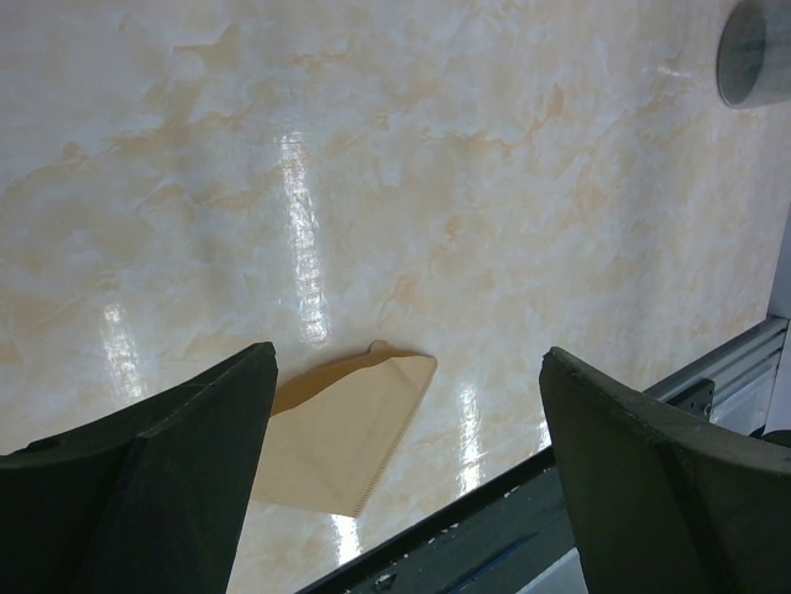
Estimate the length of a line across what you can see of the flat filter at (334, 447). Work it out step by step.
True size ≈ 10.1 cm
Opposite edges: (314, 512), (365, 350)
Size in pixels = √((365 − 314)² + (512 − 350)²) = 170 px
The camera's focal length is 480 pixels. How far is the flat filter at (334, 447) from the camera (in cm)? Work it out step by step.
Distance from the camera = focal length × true size ÷ size in pixels = 480 × 10.1 ÷ 170 = 28.5 cm
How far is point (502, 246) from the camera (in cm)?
32.2
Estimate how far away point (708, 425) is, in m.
0.085
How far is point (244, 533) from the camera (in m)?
0.267
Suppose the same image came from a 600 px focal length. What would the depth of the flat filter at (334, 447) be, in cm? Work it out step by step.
Distance from the camera = focal length × true size ÷ size in pixels = 600 × 10.1 ÷ 170 = 35.6 cm
